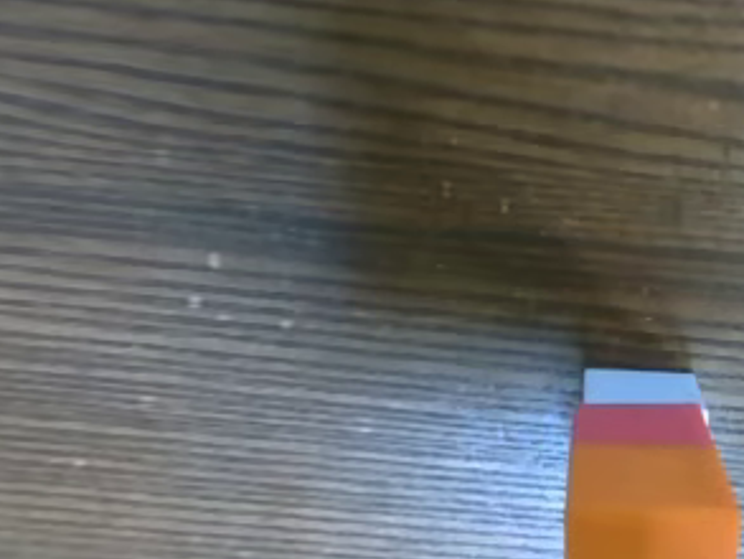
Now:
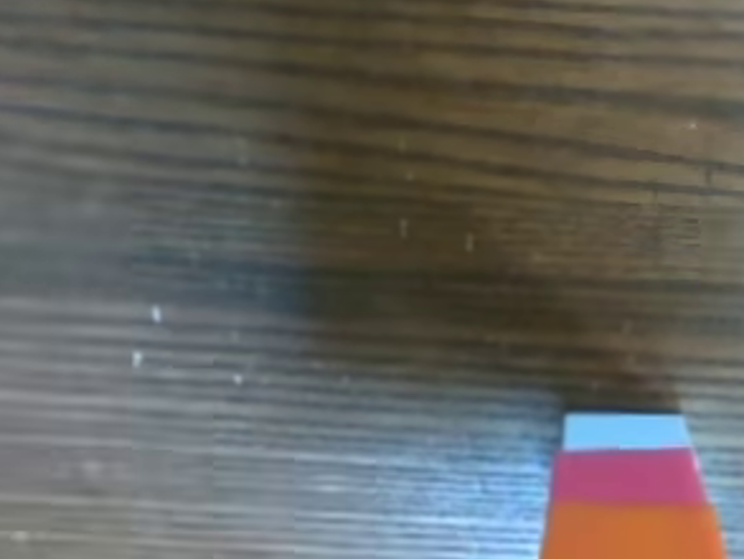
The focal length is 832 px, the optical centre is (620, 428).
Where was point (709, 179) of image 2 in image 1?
[727, 155]
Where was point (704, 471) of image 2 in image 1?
[712, 428]
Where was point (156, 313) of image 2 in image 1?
[214, 260]
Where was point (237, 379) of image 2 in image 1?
[285, 324]
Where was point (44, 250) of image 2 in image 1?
[115, 197]
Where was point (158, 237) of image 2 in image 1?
[220, 189]
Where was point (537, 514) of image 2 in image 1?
[555, 462]
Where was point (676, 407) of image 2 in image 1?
[688, 366]
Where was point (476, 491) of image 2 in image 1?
[500, 438]
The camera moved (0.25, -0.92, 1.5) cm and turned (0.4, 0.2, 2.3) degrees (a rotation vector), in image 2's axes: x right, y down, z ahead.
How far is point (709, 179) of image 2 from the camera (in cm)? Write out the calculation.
In image 1: (727, 155)
Lens distortion: small
Without the rotation = (727, 155) rotated by (-0.4, -0.2, -2.3) degrees = (713, 158)
Parallax in y = 158 - 179 = -21 px
Pixels from centre = 158 - 428 = -270 px
Depth = (focal length · move down - pixels from centre · move ahead) / parallax = (832 · (-0.92) - (-270) · 1.5) / (-21) = (-765.44 - (-405)) / (-21) = -360.44 / (-21) = 17.2 cm
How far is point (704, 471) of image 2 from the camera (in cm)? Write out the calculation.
In image 1: (712, 428)
Lens distortion: small
Without the rotation = (712, 428) rotated by (-0.4, -0.2, -2.3) degrees = (709, 430)
Parallax in y = 430 - 471 = -41 px
Pixels from centre = 430 - 428 = 2 px
Depth = (focal length · move down - pixels from centre · move ahead) / parallax = (832 · (-0.92) - 2 · 1.5) / (-41) = (-765.44 - 3) / (-41) = -768.44 / (-41) = 18.7 cm
